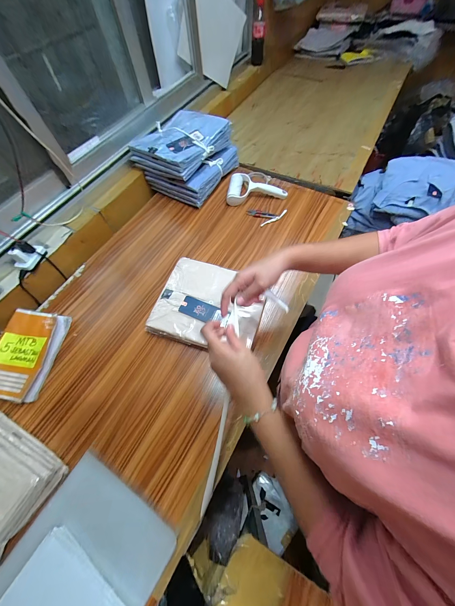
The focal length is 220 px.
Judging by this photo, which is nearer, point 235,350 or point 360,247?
point 235,350

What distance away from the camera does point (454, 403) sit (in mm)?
139

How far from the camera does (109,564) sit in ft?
1.218

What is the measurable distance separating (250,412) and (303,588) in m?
0.314

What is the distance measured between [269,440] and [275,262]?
260mm

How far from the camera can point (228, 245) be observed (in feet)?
2.203

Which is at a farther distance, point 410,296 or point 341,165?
point 341,165

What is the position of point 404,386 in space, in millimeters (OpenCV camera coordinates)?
(135, 64, 171)

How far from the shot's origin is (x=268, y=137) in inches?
35.75

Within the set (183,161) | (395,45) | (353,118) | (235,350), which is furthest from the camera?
(395,45)

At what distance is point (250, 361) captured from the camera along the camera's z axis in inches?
12.87

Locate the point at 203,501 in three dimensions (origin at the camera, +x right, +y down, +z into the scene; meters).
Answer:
(-0.043, 0.356, 0.403)

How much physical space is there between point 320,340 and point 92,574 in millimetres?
521

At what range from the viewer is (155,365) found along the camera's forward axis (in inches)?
20.43

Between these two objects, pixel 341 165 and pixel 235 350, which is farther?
pixel 341 165

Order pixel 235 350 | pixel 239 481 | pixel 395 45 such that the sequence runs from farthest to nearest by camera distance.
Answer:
1. pixel 395 45
2. pixel 239 481
3. pixel 235 350

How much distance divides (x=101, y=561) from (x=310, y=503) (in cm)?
37.8

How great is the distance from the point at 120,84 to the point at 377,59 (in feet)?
4.617

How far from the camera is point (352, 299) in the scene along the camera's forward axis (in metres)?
0.258

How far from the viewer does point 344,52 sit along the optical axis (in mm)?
1244

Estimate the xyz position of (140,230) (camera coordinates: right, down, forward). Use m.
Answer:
(-0.272, -0.228, 0.708)

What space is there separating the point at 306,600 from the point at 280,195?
0.905 metres

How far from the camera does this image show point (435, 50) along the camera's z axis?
1.186 m
